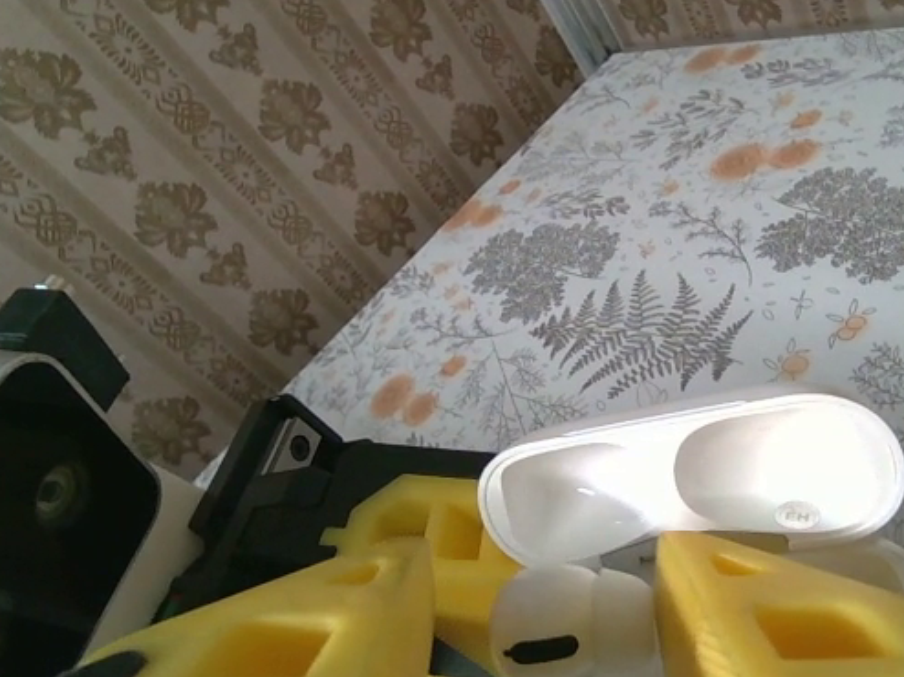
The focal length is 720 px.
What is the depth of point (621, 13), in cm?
79.0
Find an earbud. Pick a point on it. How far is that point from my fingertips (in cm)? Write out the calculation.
Where the fingertips would meet: at (546, 568), depth ≈ 9.3 cm
Earbud: at (571, 626), depth ≈ 9.0 cm
Ahead = object depth - fingertip depth = 9.0 - 9.3 = -0.3 cm
Right of the fingertips ≈ 0.3 cm
Down from the fingertips ≈ 0.6 cm
Total distance = sqrt(ahead^2 + right^2 + down^2) = sqrt((-0.3)^2 + 0.3^2 + 0.6^2) = 0.7 cm
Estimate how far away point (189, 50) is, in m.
0.606
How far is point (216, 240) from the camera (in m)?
0.649
